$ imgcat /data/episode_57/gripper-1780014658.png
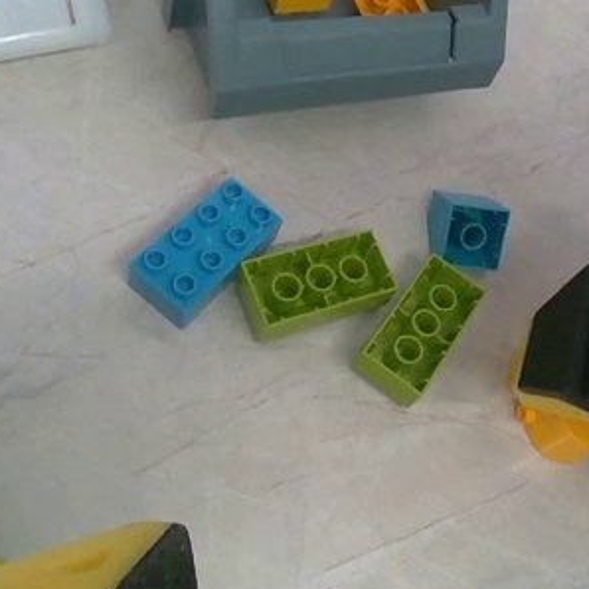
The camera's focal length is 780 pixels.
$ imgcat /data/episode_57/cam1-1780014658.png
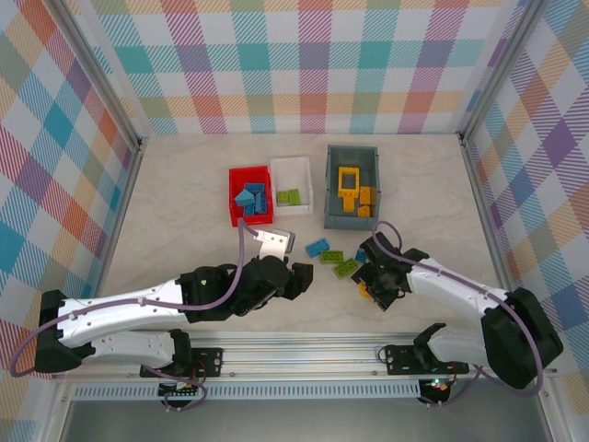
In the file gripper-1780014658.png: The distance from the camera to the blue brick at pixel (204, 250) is 329 mm.
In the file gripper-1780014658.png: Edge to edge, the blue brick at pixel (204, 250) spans 33 mm.
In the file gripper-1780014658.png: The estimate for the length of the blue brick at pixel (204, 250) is 66 mm.
